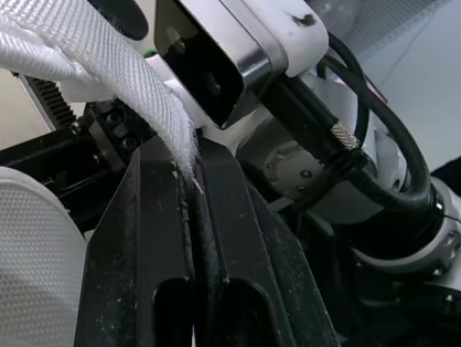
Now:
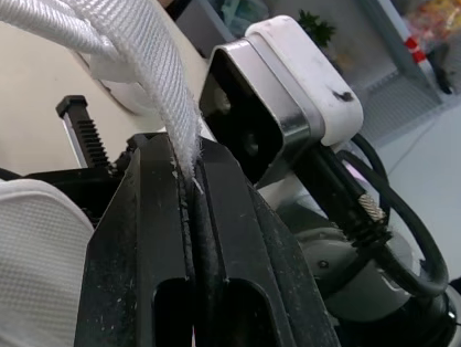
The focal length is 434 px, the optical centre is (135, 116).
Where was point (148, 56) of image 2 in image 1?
moved
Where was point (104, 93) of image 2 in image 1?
hidden
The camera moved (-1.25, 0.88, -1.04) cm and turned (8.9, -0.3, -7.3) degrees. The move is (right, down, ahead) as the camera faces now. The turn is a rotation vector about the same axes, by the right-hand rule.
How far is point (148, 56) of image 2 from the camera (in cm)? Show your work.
Match in image 1: it moved, so can't triangulate
Depth by eye ~ 7.5 cm
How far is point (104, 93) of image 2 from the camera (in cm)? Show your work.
Match in image 1: hidden, so can't triangulate
Depth by eye ~ 33.5 cm
